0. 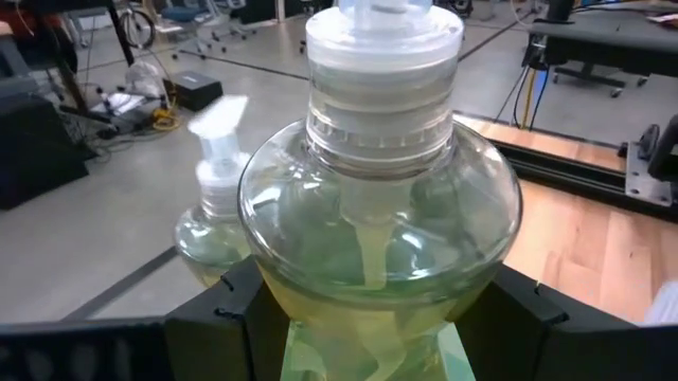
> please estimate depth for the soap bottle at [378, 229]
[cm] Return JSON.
{"estimate_cm": 7.1}
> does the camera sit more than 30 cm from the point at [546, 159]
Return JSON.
{"estimate": true}
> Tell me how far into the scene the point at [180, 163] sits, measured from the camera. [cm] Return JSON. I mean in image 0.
{"estimate_cm": 216.0}
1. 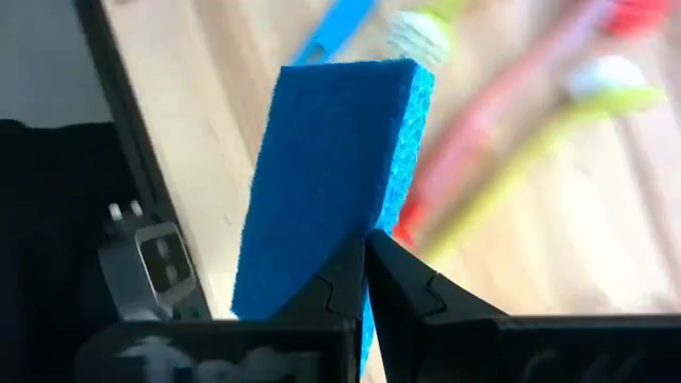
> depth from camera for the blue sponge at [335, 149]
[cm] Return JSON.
{"estimate_cm": 11.4}
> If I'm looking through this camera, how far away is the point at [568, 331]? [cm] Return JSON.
{"estimate_cm": 3.4}
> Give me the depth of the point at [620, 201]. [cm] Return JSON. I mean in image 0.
{"estimate_cm": 46.8}
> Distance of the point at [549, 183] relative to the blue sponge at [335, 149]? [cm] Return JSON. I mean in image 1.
{"estimate_cm": 20.0}
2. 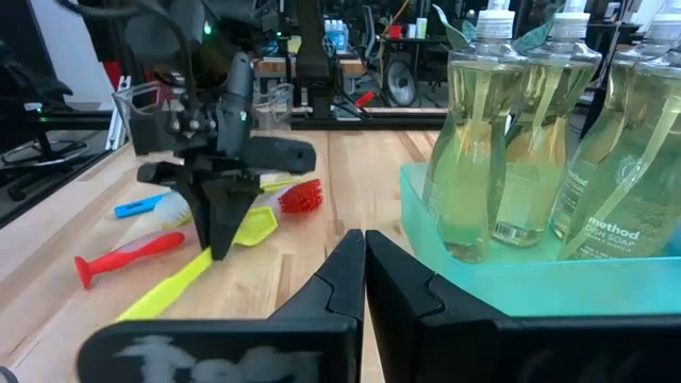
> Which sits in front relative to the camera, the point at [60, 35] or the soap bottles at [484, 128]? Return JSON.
{"estimate": "soap bottles at [484, 128]"}
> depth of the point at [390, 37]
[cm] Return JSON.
{"estimate_cm": 473.7}
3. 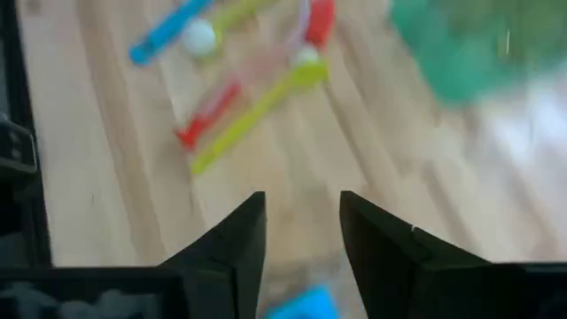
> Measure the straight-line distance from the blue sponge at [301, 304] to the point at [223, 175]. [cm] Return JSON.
{"estimate_cm": 15.1}
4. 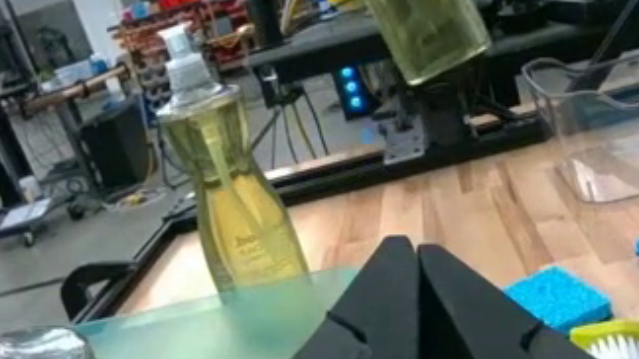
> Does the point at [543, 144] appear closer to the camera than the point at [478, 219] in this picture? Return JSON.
{"estimate": false}
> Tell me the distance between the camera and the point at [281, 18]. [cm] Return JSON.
{"estimate_cm": 121.9}
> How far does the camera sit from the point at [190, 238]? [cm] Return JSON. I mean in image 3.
{"estimate_cm": 28.9}
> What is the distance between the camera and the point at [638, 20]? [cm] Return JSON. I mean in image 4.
{"estimate_cm": 68.5}
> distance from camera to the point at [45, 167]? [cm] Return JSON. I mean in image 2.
{"estimate_cm": 228.6}
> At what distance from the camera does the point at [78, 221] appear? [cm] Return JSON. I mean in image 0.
{"estimate_cm": 174.3}
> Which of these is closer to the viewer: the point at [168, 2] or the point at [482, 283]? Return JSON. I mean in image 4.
{"estimate": "point at [482, 283]"}
